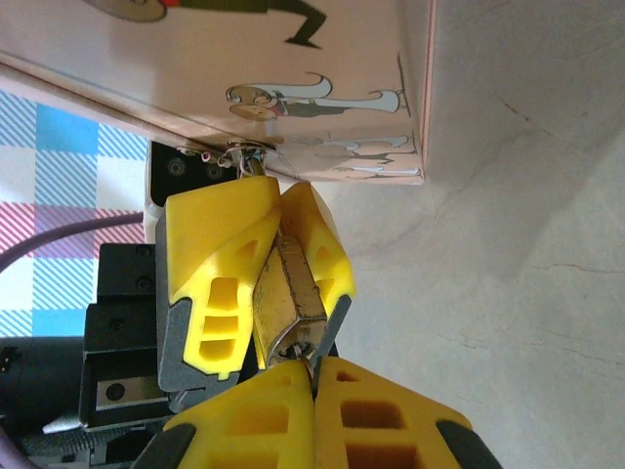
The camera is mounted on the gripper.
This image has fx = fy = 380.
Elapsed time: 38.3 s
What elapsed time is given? 38.3 s
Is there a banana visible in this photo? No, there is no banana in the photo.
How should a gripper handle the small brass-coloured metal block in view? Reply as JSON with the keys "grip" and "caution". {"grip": "hold it firmly by its flat sides", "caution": "avoid twisting or yanking it, so nothing attached to it gets damaged"}
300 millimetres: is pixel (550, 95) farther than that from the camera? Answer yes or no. No.
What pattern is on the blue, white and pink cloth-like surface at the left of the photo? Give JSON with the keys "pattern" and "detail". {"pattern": "checked", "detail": "some of the squares are filled with diagonal stripes"}
